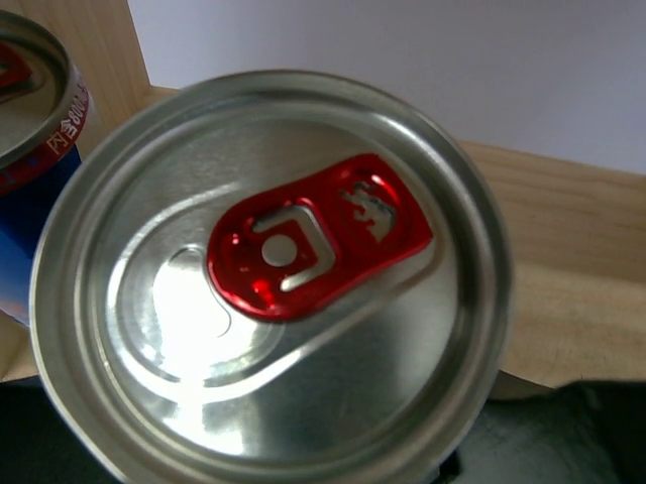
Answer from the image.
When the spot at (119, 41) and the spot at (545, 370) are compared by camera distance, the farther is the spot at (119, 41).
The depth at the spot at (513, 30) is 25.4 cm.
The depth at the spot at (205, 121) is 9.1 cm.
The estimated depth of the spot at (122, 455) from the camera is 2.9 cm.
The 3D distance between the spot at (205, 121) and the spot at (642, 179) comes to 32.9 cm.
The depth of the spot at (601, 348) is 21.8 cm.
The range from the camera to the spot at (642, 179) is 28.8 cm.
